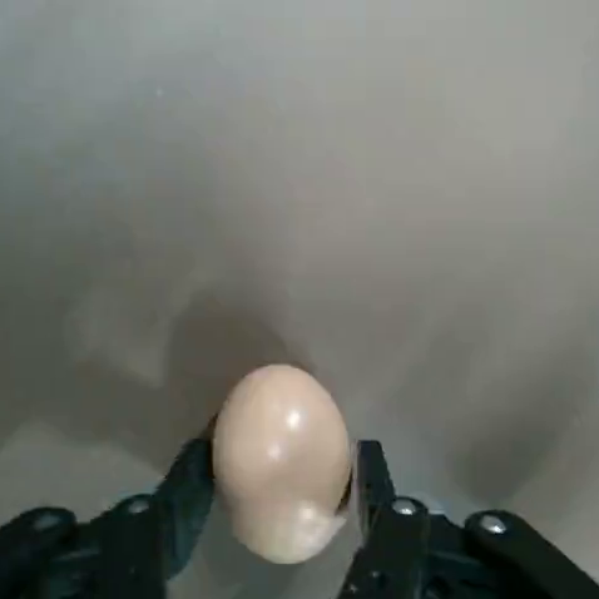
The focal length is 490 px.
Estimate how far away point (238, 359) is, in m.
0.154
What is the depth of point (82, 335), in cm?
13.7
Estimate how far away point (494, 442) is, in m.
0.204
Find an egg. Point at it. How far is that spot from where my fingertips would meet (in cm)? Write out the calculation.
Where the fingertips would meet: at (287, 463), depth ≈ 15.6 cm
Egg: at (281, 441), depth ≈ 13.4 cm
Forward = object depth - fingertip depth = 13.4 - 15.6 = -2.2 cm
Right of the fingertips ≈ 0.0 cm
Down from the fingertips ≈ -1.3 cm
Straight-line distance = √(forward² + right² + down²) = √((-2.2)² + 0.0² + (-1.3)²) = 2.6 cm
